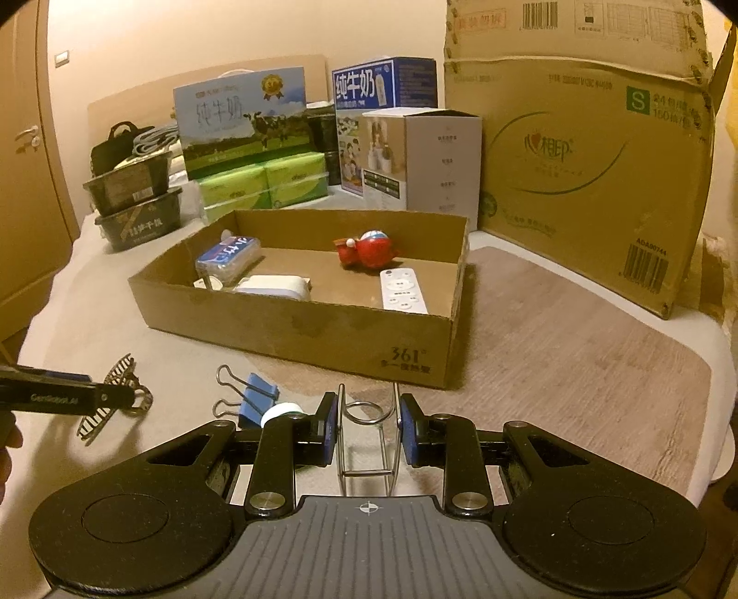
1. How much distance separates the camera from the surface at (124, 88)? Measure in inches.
42.2 in.
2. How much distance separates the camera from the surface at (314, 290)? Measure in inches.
15.2 in.
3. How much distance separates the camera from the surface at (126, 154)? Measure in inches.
44.7 in.
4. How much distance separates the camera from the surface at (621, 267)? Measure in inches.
13.0 in.
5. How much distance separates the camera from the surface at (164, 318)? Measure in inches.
12.5 in.
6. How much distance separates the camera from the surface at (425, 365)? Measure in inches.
9.7 in.
